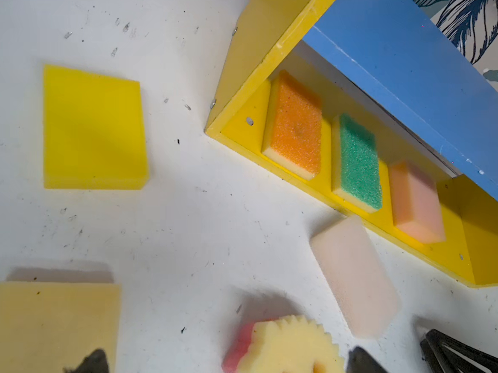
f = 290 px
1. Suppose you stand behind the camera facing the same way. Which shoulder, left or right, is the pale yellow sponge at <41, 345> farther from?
right
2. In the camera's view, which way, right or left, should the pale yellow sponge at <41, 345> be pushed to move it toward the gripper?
right
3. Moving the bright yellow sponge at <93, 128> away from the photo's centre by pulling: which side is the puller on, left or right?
left
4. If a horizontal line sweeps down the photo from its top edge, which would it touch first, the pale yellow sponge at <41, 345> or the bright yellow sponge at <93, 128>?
the bright yellow sponge
